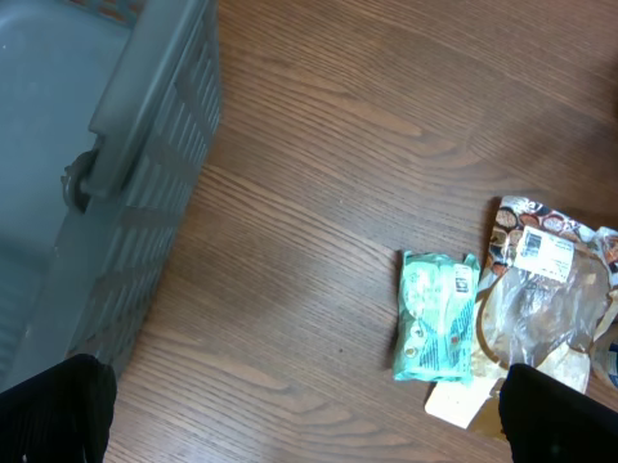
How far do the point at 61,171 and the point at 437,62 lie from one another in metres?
0.375

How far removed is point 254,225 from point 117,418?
227 mm

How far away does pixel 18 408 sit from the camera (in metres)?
0.068

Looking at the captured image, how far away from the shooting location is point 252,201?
407 mm

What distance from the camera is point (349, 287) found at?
0.410m

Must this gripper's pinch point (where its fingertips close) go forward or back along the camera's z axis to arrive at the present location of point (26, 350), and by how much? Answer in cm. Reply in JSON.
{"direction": "forward", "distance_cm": 6.8}

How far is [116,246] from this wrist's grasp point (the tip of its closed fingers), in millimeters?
144

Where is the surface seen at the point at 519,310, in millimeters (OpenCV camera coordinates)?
(199, 75, 397)

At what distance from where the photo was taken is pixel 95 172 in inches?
6.26

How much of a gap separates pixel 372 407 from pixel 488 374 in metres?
0.113

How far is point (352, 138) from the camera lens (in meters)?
0.413

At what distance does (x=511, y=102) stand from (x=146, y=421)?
479mm

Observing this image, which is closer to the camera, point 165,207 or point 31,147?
point 165,207

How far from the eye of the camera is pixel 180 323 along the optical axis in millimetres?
401

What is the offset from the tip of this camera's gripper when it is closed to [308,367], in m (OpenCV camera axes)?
(0.002, 0.098, 0.311)

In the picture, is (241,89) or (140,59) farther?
(241,89)

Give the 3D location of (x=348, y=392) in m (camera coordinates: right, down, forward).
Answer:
(0.038, 0.158, 0.408)

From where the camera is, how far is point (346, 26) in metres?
0.416

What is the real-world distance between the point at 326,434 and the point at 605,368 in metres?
0.273

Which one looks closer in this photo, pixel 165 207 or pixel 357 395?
pixel 165 207

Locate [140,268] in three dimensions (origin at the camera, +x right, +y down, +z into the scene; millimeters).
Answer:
(-116, 25, 285)

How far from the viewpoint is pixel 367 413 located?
40.9cm

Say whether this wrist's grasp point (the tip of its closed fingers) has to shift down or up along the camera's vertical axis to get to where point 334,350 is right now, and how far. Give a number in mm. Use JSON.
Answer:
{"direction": "down", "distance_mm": 82}

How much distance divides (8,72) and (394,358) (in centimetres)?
45.0

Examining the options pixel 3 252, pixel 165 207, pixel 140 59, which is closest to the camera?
pixel 140 59

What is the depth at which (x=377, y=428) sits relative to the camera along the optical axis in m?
0.409

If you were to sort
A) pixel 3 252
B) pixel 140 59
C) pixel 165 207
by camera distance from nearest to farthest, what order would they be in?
pixel 140 59, pixel 165 207, pixel 3 252
